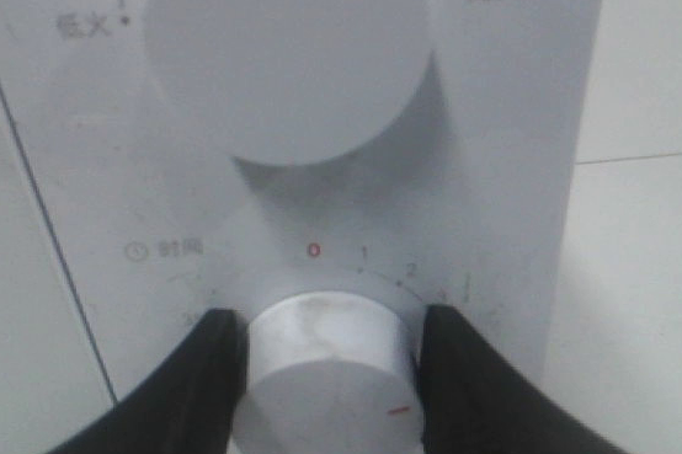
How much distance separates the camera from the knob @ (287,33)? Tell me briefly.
Estimated at 7.9cm.
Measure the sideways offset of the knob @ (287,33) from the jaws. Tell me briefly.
My estimate is 0.5cm to the left.
